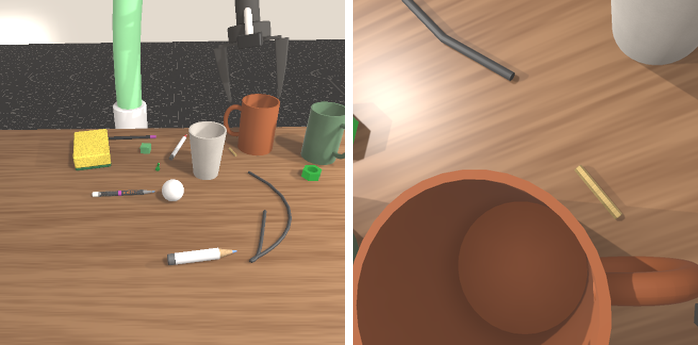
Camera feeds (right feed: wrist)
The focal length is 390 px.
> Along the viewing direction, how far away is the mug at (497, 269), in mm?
~216 mm
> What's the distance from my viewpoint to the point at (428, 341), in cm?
~14.9 cm
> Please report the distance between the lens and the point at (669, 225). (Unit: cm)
~21.2 cm
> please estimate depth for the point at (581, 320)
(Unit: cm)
~16.3 cm
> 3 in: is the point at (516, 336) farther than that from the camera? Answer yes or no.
Yes
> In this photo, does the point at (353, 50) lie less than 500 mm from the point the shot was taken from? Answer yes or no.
Yes
